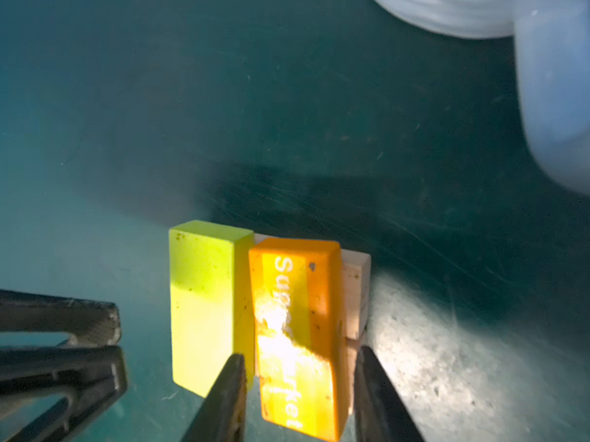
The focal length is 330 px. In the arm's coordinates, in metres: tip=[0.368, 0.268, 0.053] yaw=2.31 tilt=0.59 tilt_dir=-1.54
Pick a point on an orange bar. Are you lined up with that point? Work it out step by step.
Orange bar: pixel (295, 270)
Spot straight below the gripper: (300, 350)
Offset right in the image: about -0.003 m
Offset up in the image: about 0.024 m
Image right, in the arm's axes = (cos(yaw), sin(yaw)) = (cos(2.31), sin(2.31)) = (-0.674, 0.739)
Image up, in the arm's axes = (-sin(yaw), cos(yaw)) = (-0.739, -0.674)
Move = offset right * image right + offset up * image up = -0.003 * (-0.674, 0.739) + 0.024 * (-0.739, -0.674) = (-0.016, -0.018) m
New position = tip + move = (0.368, 0.268) + (-0.016, -0.018) = (0.352, 0.250) m
Length of the move = sqrt((-0.016)^2 + (-0.018)^2) = 0.024 m
Lined up (within 0.02 m)? 0.024 >= 0.02, so no
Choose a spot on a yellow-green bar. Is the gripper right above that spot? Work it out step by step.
Yellow-green bar: pixel (211, 294)
Spot straight below the gripper: (300, 350)
Offset right in the image: about -0.035 m
Offset up in the image: about 0.010 m
Image right, in the arm's axes = (cos(yaw), sin(yaw)) = (cos(2.31), sin(2.31)) = (-0.674, 0.739)
Image up, in the arm's axes = (-sin(yaw), cos(yaw)) = (-0.739, -0.674)
Move = offset right * image right + offset up * image up = -0.035 * (-0.674, 0.739) + 0.010 * (-0.739, -0.674) = (0.016, -0.033) m
New position = tip + move = (0.368, 0.268) + (0.016, -0.033) = (0.384, 0.235) m
Length of the move = sqrt(0.016^2 + (-0.033)^2) = 0.037 m
Lined up (within 0.02 m)? 0.037 >= 0.02, so no
